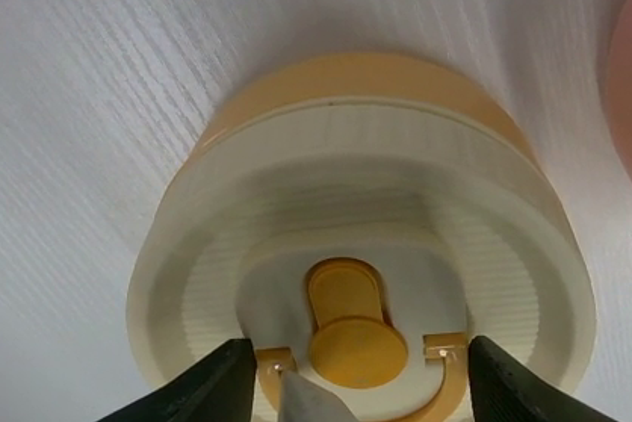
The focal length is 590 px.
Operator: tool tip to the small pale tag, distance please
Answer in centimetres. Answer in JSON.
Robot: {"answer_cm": 2.3}
